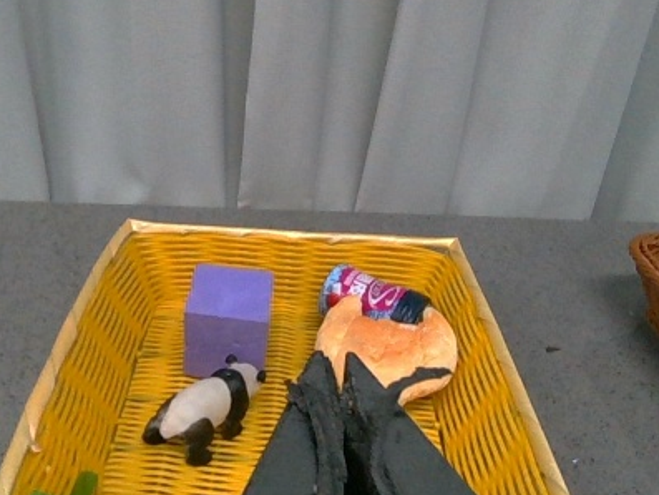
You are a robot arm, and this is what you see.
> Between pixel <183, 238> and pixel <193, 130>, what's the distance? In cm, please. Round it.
15 cm
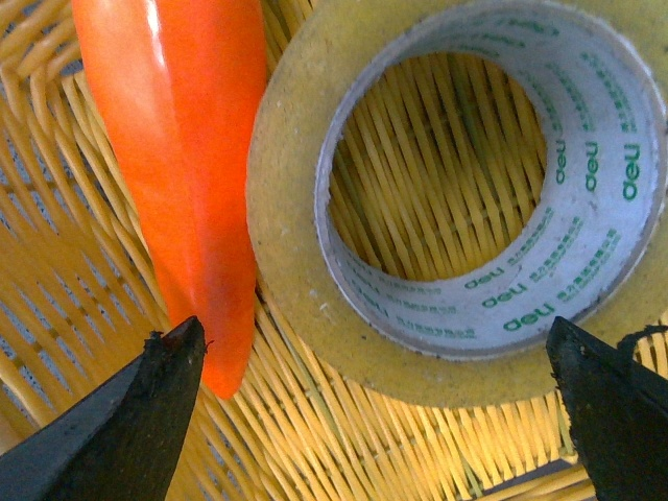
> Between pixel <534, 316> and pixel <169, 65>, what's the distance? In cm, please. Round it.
11 cm
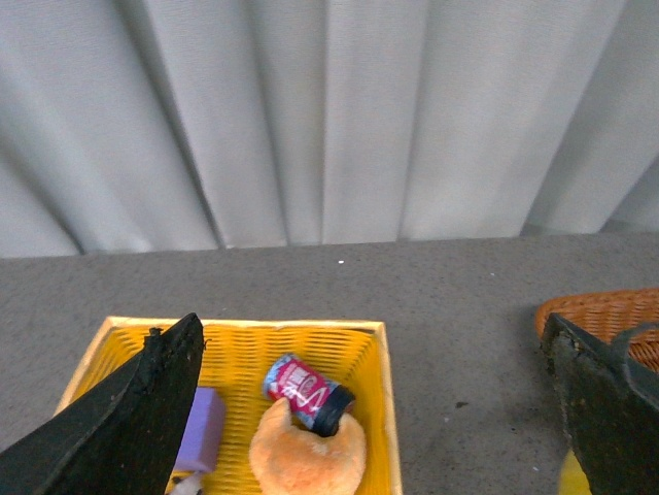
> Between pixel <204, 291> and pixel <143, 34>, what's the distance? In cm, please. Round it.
28 cm
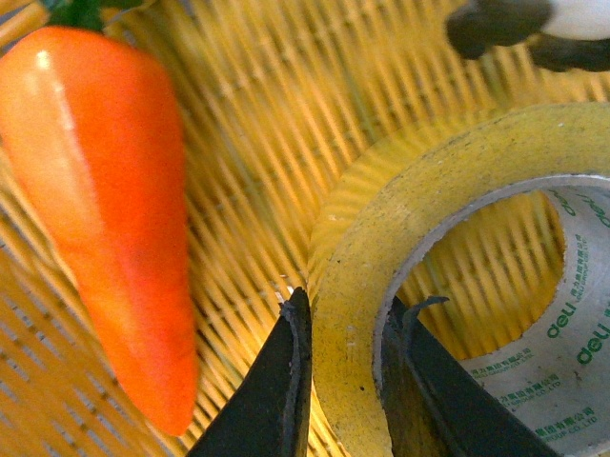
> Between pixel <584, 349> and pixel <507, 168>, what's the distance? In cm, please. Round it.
8 cm
